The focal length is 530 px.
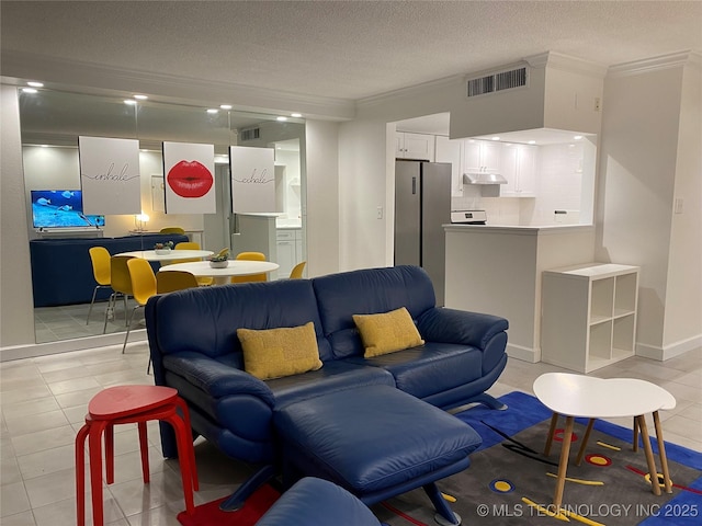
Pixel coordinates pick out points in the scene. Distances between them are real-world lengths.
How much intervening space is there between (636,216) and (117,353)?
485 centimetres

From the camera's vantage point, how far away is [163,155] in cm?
528

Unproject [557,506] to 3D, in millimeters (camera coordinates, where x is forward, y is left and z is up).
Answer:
(2350, -916, -1081)

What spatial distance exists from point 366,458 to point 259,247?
4256 mm

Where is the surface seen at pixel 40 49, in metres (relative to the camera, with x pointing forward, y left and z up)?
(4.10, 2.40, 1.65)

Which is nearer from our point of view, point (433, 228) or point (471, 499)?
point (471, 499)

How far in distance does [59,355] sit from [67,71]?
2.51 meters

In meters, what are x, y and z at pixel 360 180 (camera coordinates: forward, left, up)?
(6.31, -0.11, 0.99)

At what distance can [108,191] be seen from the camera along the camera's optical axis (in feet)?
16.3

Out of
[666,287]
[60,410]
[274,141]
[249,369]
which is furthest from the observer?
[274,141]

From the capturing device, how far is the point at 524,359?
458cm

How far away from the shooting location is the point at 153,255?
521 centimetres

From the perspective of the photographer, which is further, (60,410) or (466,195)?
(466,195)

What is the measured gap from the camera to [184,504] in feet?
8.04

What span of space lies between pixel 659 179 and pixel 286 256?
3865 millimetres

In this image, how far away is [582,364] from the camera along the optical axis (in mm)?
4250

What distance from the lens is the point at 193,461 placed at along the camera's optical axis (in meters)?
2.54

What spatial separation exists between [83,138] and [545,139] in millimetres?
4537

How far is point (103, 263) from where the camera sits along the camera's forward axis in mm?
5133

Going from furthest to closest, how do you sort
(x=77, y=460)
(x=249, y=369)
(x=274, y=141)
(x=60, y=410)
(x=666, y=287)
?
(x=274, y=141) > (x=666, y=287) > (x=60, y=410) > (x=249, y=369) > (x=77, y=460)

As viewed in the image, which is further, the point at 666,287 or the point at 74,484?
the point at 666,287

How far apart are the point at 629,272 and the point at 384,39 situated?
9.28 ft

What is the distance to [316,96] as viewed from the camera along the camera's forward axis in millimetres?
5898
